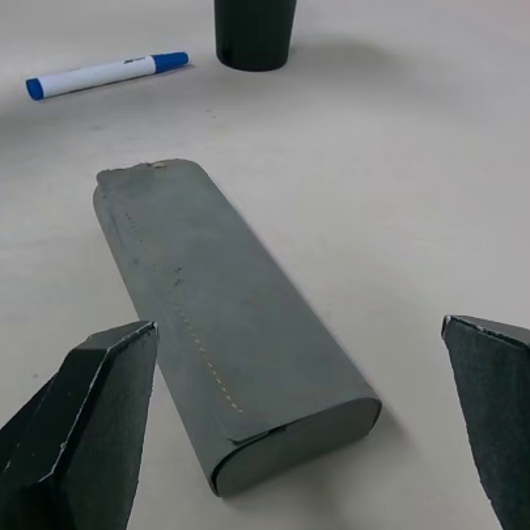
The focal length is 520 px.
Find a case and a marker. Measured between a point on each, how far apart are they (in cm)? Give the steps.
Case: pixel (220, 317), depth ≈ 16.5 cm
Marker: pixel (106, 75), depth ≈ 34.3 cm
Difference across the image ≈ 17.1 cm
Depth difference = 34.3 − 16.5 = 17.8 cm
Total distance = √(difference across the image² + depth difference²) = √(17.1² + 17.8²) = 24.7 cm
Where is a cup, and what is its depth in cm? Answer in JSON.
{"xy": [255, 16], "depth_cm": 34.5}
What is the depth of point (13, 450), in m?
0.063
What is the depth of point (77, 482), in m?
0.063
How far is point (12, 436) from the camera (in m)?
0.065
